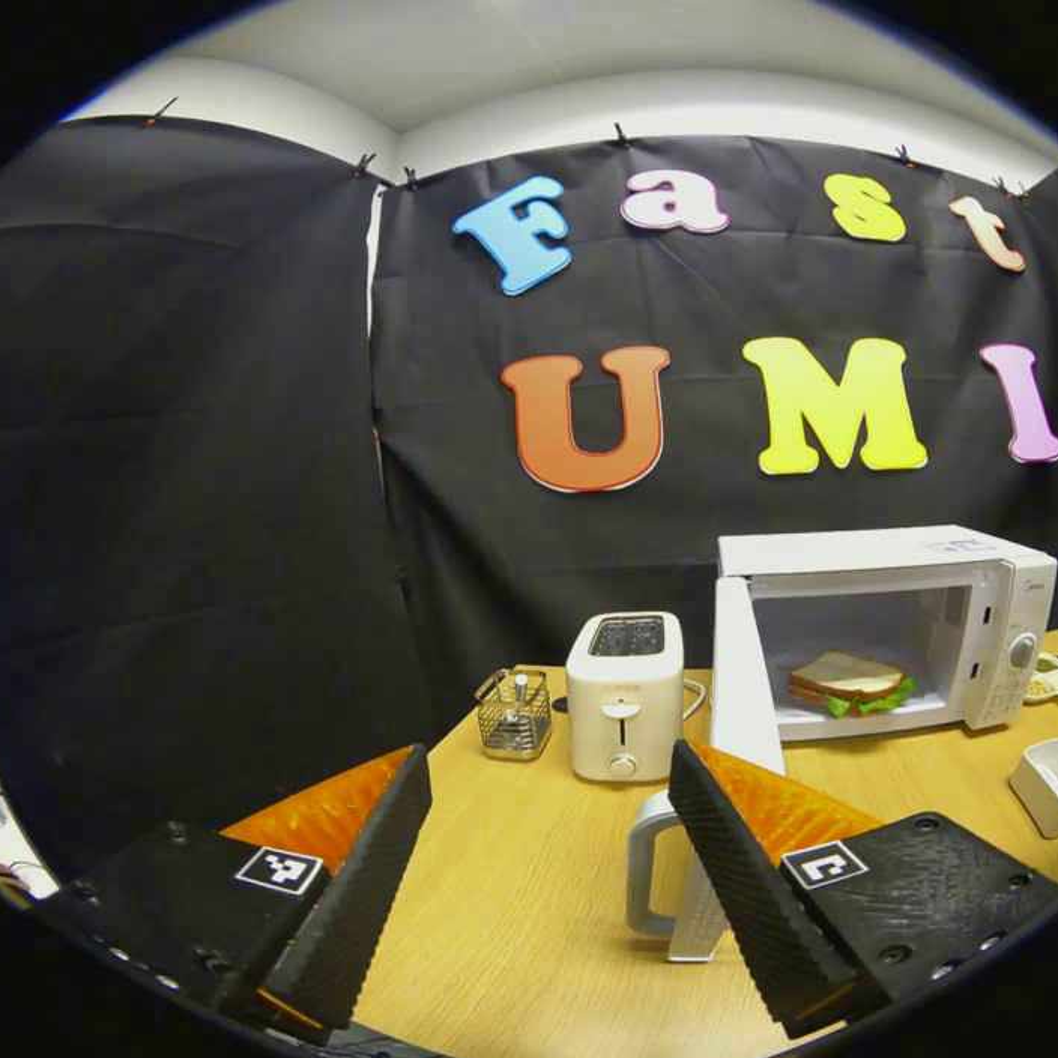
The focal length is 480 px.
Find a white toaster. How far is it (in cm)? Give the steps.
Pixel: (624, 693)
Edges: (565, 698), (684, 698)
Span in the image = 684 - 565 = 119 px
True span ≈ 11.2 cm
Depth = focal length · true span / span in the image = 480 · 11.2 / 119 = 45.2 cm
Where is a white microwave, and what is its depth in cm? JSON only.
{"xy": [879, 564], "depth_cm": 39.0}
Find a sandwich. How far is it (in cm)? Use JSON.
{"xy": [846, 684], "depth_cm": 44.9}
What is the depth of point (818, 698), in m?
0.462
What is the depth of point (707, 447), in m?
0.781
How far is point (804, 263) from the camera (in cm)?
69.3
